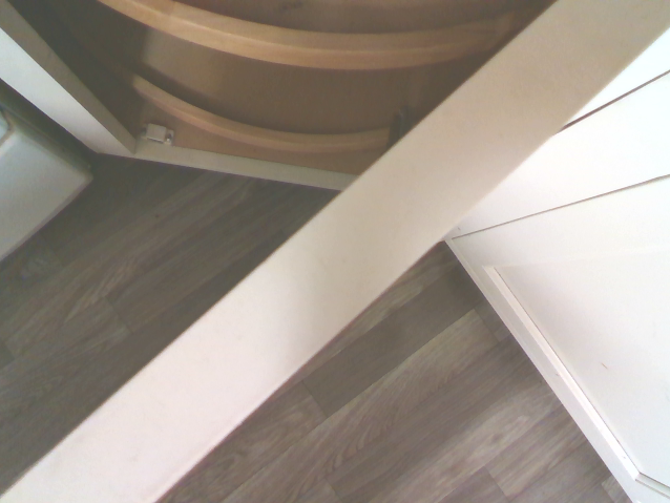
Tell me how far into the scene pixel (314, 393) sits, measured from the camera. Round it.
Roughly 90 cm.
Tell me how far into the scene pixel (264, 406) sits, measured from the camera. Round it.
Roughly 90 cm.
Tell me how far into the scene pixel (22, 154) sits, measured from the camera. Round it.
Roughly 62 cm.
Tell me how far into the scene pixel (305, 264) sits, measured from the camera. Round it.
Roughly 12 cm.
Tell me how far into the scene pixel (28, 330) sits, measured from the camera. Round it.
Roughly 87 cm.
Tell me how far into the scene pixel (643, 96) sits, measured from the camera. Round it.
Roughly 37 cm.
